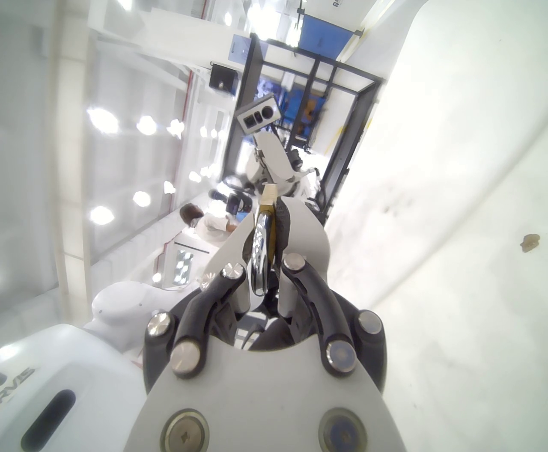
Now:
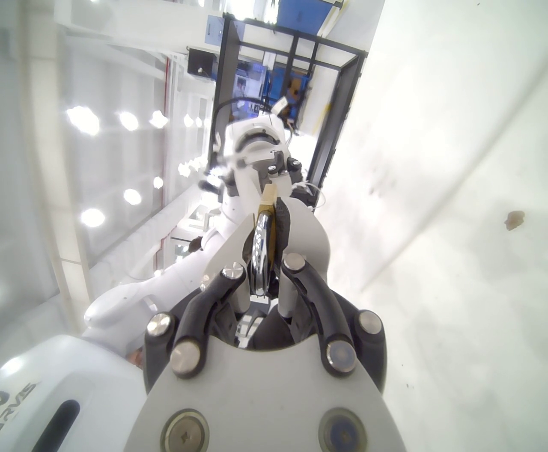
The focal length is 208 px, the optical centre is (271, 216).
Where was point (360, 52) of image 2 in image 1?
[378, 78]
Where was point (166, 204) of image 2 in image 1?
[173, 209]
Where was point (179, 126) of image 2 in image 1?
[195, 135]
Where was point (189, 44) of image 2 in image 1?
[213, 59]
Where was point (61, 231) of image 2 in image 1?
[68, 225]
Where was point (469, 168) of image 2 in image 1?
[486, 191]
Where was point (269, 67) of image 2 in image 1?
[288, 87]
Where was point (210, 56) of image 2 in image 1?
[232, 73]
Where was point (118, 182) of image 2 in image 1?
[130, 183]
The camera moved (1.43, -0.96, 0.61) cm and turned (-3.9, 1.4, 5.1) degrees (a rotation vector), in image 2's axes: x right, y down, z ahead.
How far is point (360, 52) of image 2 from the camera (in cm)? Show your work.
Same point in image 1: (378, 78)
Lens distortion: too large to triangulate
Depth by eye ≈ 106.6 cm
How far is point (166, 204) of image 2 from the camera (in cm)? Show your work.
Same point in image 1: (173, 209)
Lens distortion: small
Without the rotation = (173, 209) rotated by (3.9, -1.4, -5.1) degrees = (166, 204)
Shift in x = 166 − 166 = 0 px, too small to triangulate
Depth by eye ≈ 602.6 cm
